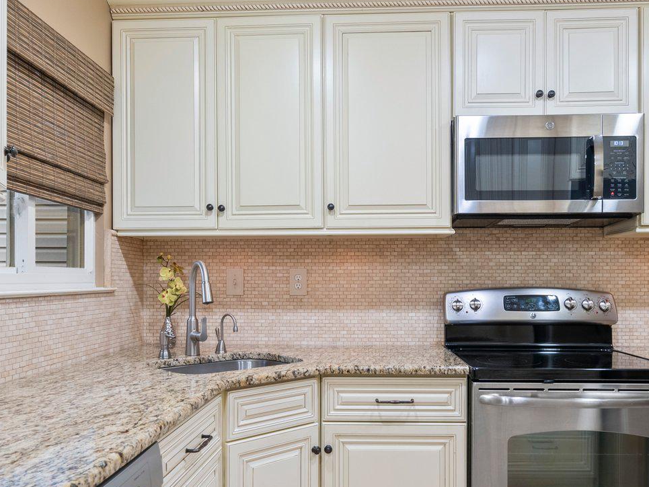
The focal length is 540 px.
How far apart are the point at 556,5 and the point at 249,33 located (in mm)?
1231

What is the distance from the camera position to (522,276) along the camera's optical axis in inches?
95.1

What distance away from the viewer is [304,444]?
73.0 inches

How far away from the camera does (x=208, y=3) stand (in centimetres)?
228

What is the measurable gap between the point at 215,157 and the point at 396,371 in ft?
3.68

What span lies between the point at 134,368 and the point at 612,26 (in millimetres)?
2211

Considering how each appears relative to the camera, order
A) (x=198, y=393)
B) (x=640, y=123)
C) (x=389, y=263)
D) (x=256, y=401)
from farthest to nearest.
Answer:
1. (x=389, y=263)
2. (x=640, y=123)
3. (x=256, y=401)
4. (x=198, y=393)

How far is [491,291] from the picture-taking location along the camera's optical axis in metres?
2.35

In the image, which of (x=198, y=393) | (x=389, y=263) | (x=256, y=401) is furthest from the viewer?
(x=389, y=263)

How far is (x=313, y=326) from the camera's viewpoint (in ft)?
8.13

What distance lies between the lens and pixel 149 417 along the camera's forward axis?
3.88 feet

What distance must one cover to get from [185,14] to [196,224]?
2.81ft

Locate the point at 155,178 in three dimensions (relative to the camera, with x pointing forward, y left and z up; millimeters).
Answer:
(2280, 691, 260)

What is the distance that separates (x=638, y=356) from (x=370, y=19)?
173 cm

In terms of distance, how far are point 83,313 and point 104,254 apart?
299 mm

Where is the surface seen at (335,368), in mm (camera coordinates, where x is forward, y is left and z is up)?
(1893, -43, -443)

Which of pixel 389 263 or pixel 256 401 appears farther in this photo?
pixel 389 263

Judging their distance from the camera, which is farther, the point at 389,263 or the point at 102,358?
the point at 389,263

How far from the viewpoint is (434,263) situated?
2.46 metres

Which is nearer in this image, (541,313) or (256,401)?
(256,401)

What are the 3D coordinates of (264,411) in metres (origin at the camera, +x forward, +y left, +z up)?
(1.76, 0.19, -0.55)

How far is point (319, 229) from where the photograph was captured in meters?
2.23

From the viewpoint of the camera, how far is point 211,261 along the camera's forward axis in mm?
2534
